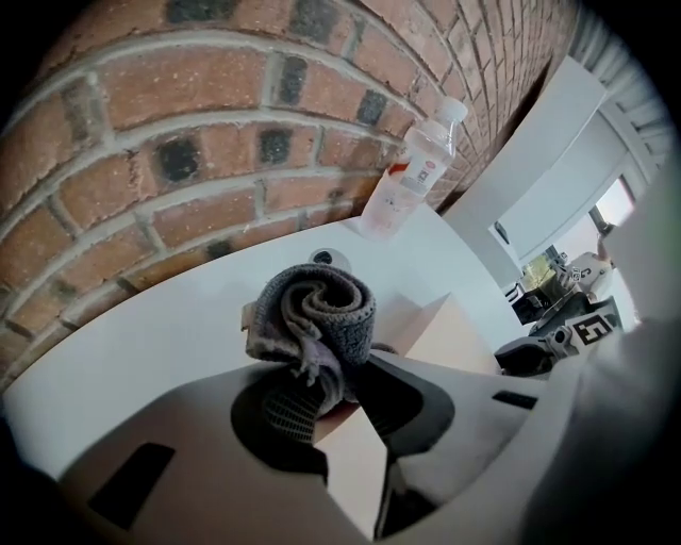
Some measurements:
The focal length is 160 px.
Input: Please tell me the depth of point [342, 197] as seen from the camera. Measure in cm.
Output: 25.5 cm.
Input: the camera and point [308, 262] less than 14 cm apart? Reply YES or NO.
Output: NO.
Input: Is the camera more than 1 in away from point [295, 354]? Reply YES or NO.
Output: YES.
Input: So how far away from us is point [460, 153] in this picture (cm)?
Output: 40.7 cm.
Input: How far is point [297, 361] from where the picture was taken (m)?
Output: 0.074 m.
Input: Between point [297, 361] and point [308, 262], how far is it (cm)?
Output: 14.4 cm.
